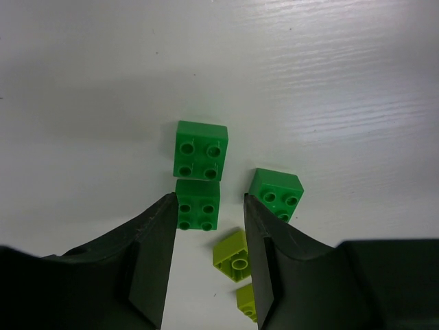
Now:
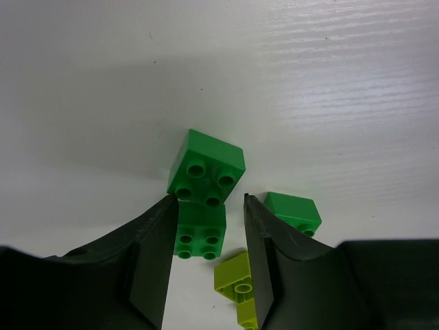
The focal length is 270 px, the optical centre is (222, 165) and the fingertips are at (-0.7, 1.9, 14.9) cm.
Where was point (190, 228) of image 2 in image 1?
[189, 198]
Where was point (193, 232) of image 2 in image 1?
[191, 202]
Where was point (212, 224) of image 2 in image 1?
[208, 194]
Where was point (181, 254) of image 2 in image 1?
[181, 224]
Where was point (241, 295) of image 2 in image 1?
[238, 272]
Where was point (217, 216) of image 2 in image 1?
[213, 188]
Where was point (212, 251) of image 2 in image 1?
[208, 222]
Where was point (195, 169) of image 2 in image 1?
[186, 147]
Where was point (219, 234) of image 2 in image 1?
[214, 203]
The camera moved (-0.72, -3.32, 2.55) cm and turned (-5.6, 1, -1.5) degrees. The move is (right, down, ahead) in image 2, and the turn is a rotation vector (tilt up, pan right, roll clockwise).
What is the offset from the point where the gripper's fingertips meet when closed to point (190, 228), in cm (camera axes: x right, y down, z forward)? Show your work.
Match in image 1: (189, 198)
Lens distortion: small
Without the rotation = (189, 198) rotated by (5.6, -1, 1.5) degrees = (184, 171)
Shift in y = 171 - 228 = -57 px
Pixels from centre = 171 - 165 = 6 px
Depth = (focal length * move down - pixels from centre * move ahead) / shift = (270 * (-3.32) - 6 * 2.55) / (-57) = (-896.4 - 15.3) / (-57) = -911.7 / (-57) = 16.0 cm
Right of the camera = (x - centre x) * depth / focal length = (190 - 222) * 16.0 / 270 = -1.9 cm
Down from the camera = (y - centre y) * depth / focal length = (228 - 165) * 16.0 / 270 = 3.7 cm
Offset = (right, down, depth) - fingertips = (-1.9, 3.7, 16.0) - (-0.7, 1.9, 14.9) = (-1.2, 1.8, 1.1) cm
Would the fingertips close on that exact spot? no
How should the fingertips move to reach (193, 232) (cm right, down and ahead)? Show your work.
Match in image 1: (191, 202)
Lens distortion: small
Without the rotation = (191, 202) rotated by (5.6, -1, 1.5) degrees = (186, 175)
Shift in y = 175 - 232 = -57 px
Pixels from centre = 175 - 165 = 10 px
Depth = (focal length * move down - pixels from centre * move ahead) / shift = (270 * (-3.32) - 10 * 2.55) / (-57) = (-896.4 - 25.5) / (-57) = -921.9 / (-57) = 16.2 cm
Right of the camera = (x - centre x) * depth / focal length = (193 - 222) * 16.2 / 270 = -1.7 cm
Down from the camera = (y - centre y) * depth / focal length = (232 - 165) * 16.2 / 270 = 4.0 cm
Offset = (right, down, depth) - fingertips = (-1.7, 4.0, 16.2) - (-0.7, 1.9, 14.9) = (-1.0, 2.1, 1.3) cm
Would the fingertips close on that exact spot? no
